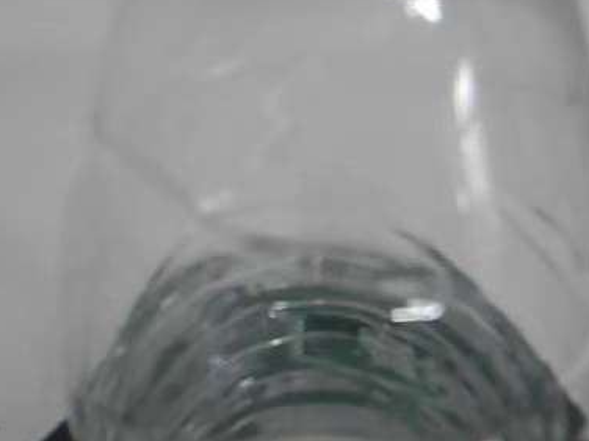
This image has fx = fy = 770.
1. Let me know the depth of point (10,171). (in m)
About 0.32 m from the camera.
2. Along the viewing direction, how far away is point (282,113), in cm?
I'd estimate 36 cm.
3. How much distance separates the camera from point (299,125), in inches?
The depth is 14 in.
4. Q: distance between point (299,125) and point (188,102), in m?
That's roughly 0.06 m.
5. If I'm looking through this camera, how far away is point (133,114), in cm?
Point (133,114) sits about 36 cm away.
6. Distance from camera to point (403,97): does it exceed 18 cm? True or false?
True
